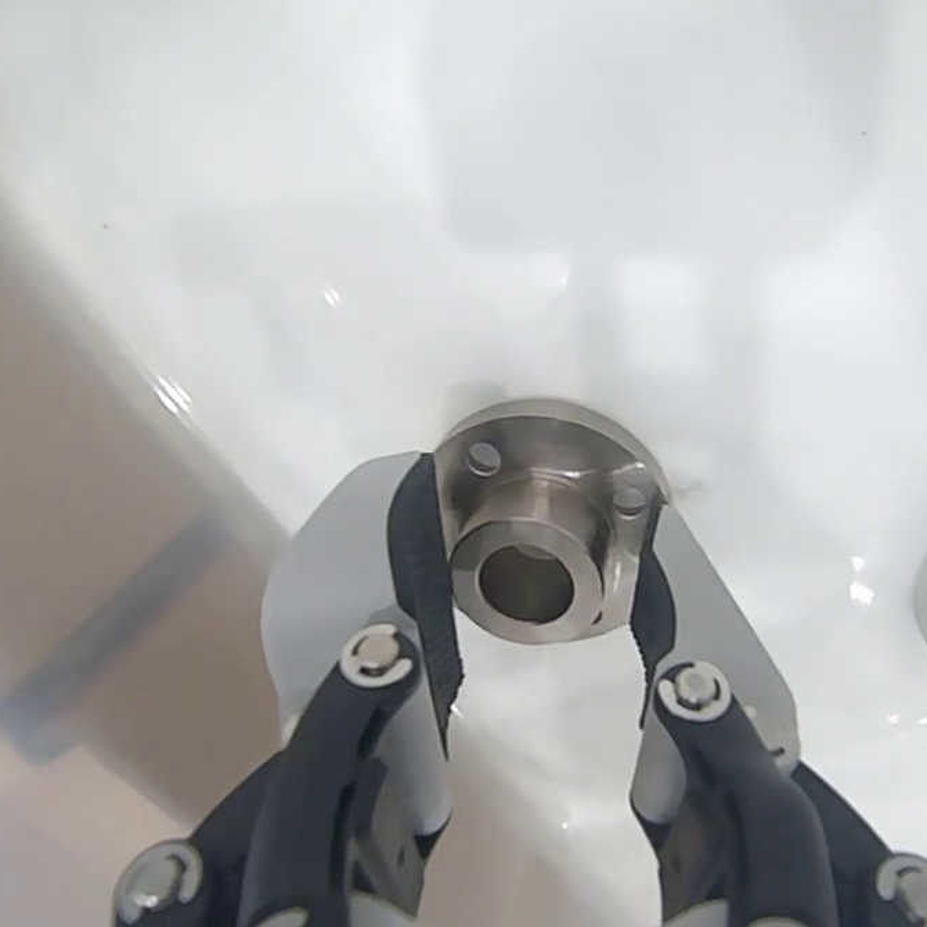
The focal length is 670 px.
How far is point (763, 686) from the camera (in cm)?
9.3
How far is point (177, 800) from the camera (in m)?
0.118
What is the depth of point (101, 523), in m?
0.129
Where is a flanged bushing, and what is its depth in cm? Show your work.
Pixel: (558, 443)
Edge pixels: (538, 399), (573, 640)
Span in the image = sqrt((573 - 538)^2 + (640 - 399)^2) = 244 px
Real span ≈ 4.9 cm
Distance from the camera = focal length * real span / span in the image = 670 * 4.9 / 244 = 13.5 cm
